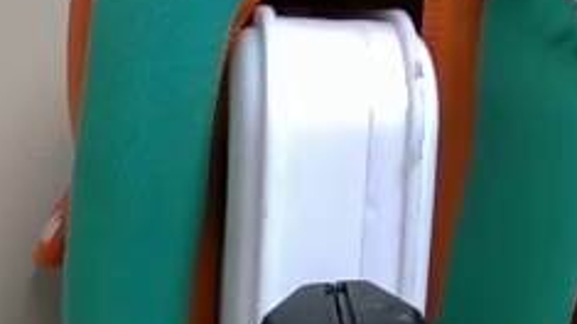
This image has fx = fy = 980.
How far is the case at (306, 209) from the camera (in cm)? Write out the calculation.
Physical span ≈ 3.1 cm
Edges: (226, 206), (432, 215)
Span in pixels = √((432 − 226)² + (215 − 206)²) = 206 px
Distance from the camera = focal length × physical span ÷ span in pixels = 980 × 3.1 ÷ 206 = 14.7 cm
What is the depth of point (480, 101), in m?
0.146
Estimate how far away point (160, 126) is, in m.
0.146
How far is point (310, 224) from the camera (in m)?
0.144
